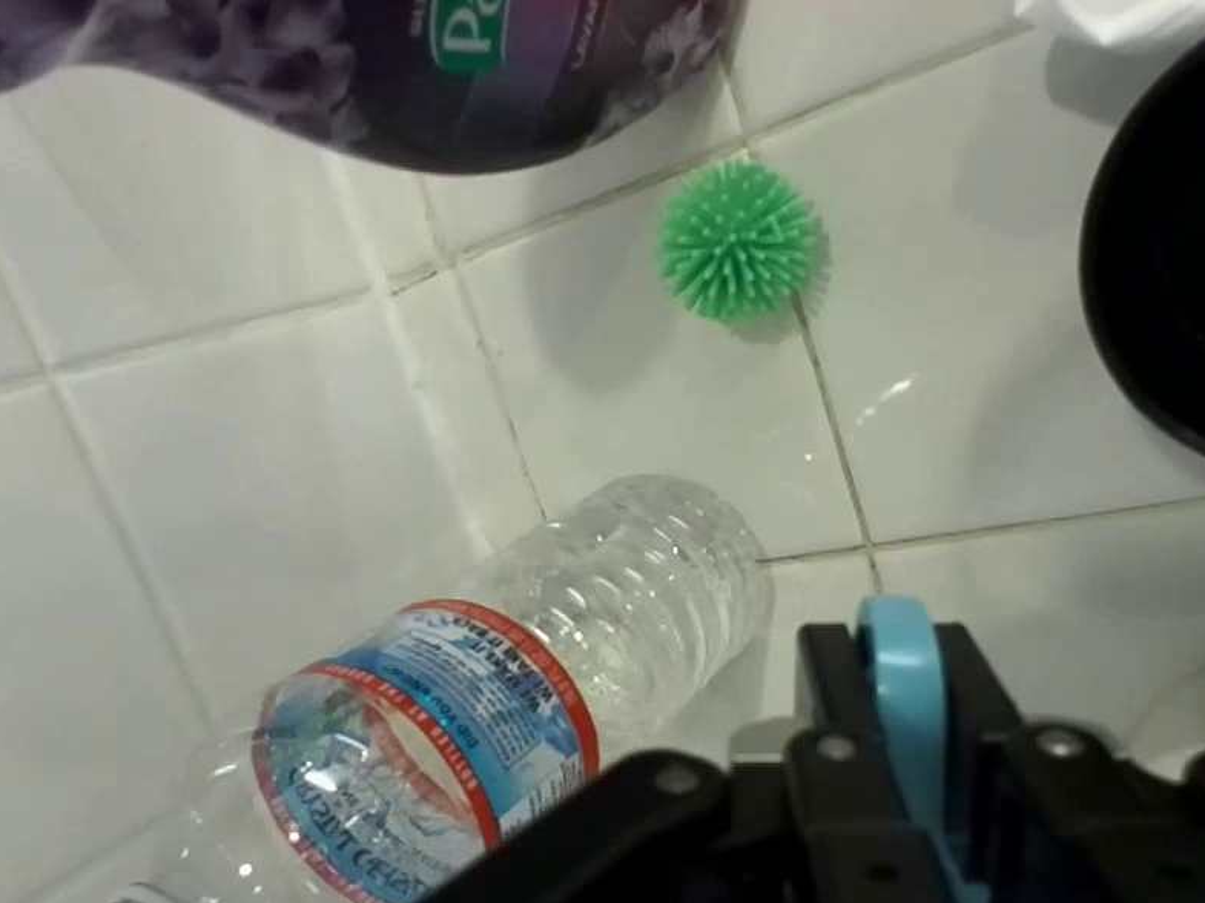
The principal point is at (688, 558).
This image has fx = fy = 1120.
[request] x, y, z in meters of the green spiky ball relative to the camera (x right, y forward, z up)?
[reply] [0.012, 0.266, 0.080]
